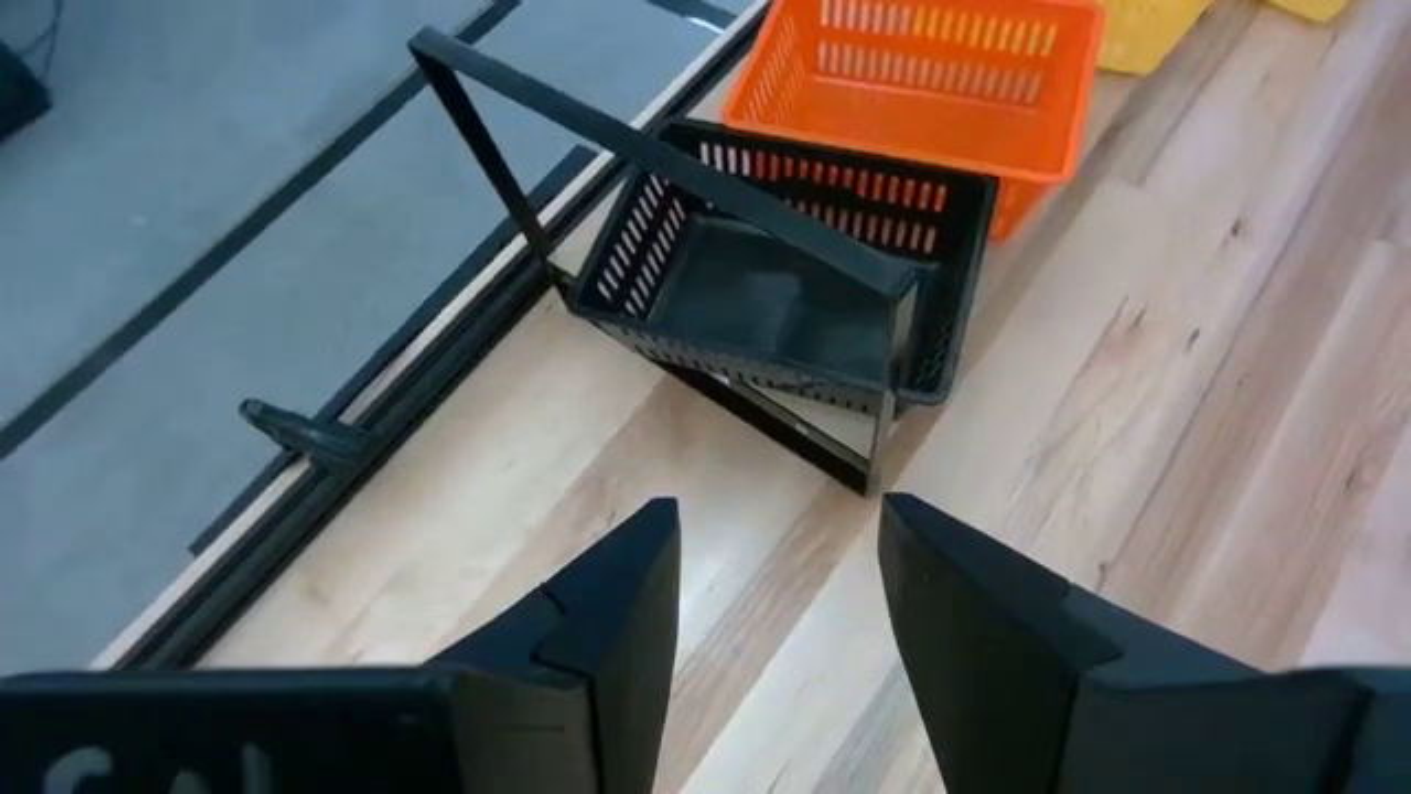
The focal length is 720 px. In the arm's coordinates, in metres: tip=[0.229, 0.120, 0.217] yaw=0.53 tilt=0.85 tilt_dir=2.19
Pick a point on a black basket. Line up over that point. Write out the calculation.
Black basket: pixel (708, 294)
Where the gripper would land: (791, 697)
Error right in the image ≈ -0.030 m
Error up in the image ≈ 0.181 m
Image right, in the arm's axes = (cos(yaw), sin(yaw)) = (cos(0.53), sin(0.53)) = (0.863, 0.506)
Image up, in the arm's axes = (-sin(yaw), cos(yaw)) = (-0.506, 0.863)
Move = error right · image right + error up · image up = -0.030 · (0.863, 0.506) + 0.181 · (-0.506, 0.863) = (-0.117, 0.141) m
Target = tip + move = (0.229, 0.120) + (-0.117, 0.141) = (0.112, 0.261) m
Length of the move = √((-0.117)² + 0.141²) = 0.183 m
Lined up before moving (within 0.02 m)? 0.183 ≥ 0.02, so no
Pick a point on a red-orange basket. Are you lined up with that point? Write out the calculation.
Red-orange basket: pixel (929, 80)
Where the gripper would land: (791, 697)
Error right in the image ≈ 0.092 m
Error up in the image ≈ 0.302 m
Image right, in the arm's axes = (cos(yaw), sin(yaw)) = (cos(0.53), sin(0.53)) = (0.863, 0.506)
Image up, in the arm's axes = (-sin(yaw), cos(yaw)) = (-0.506, 0.863)
Move = error right · image right + error up · image up = 0.092 · (0.863, 0.506) + 0.302 · (-0.506, 0.863) = (-0.073, 0.307) m
Target = tip + move = (0.229, 0.120) + (-0.073, 0.307) = (0.156, 0.427) m
Length of the move = √((-0.073)² + 0.307²) = 0.316 m
Lined up (within 0.02 m)? 0.316 ≥ 0.02, so no
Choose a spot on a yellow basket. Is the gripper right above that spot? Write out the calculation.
Yellow basket: pixel (1143, 45)
Where the gripper would land: (791, 697)
Error right in the image ≈ 0.211 m
Error up in the image ≈ 0.320 m
Image right, in the arm's axes = (cos(yaw), sin(yaw)) = (cos(0.53), sin(0.53)) = (0.863, 0.506)
Image up, in the arm's axes = (-sin(yaw), cos(yaw)) = (-0.506, 0.863)
Move = error right · image right + error up · image up = 0.211 · (0.863, 0.506) + 0.320 · (-0.506, 0.863) = (0.020, 0.383) m
Target = tip + move = (0.229, 0.120) + (0.020, 0.383) = (0.249, 0.503) m
Length of the move = √(0.020² + 0.383²) = 0.384 m
Lined up (within 0.02 m)? 0.384 ≥ 0.02, so no
